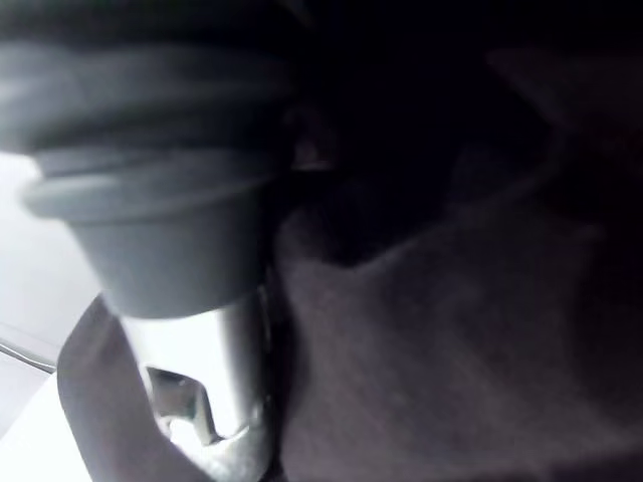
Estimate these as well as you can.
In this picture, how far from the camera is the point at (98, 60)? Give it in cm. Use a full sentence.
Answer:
Measured from the camera, the point at (98, 60) is 8.6 centimeters away.
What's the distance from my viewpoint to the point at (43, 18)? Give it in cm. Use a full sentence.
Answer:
The depth of the point at (43, 18) is 7.9 centimeters.
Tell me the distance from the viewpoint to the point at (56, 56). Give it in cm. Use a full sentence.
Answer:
The depth of the point at (56, 56) is 8.4 centimeters.
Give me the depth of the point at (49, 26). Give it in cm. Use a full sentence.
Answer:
The estimated depth of the point at (49, 26) from the camera is 8.0 centimeters.
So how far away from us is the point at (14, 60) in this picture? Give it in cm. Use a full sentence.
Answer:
Looking through the camera, the point at (14, 60) is about 8.3 centimeters away.
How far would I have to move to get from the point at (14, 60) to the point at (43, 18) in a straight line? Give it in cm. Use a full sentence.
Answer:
The point at (43, 18) lies at a distance from the point at (14, 60) of about 1.5 centimeters.
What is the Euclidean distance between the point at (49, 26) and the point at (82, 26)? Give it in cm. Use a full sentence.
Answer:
The vector from the point at (49, 26) to the point at (82, 26) has a length of 0.9 centimeters.
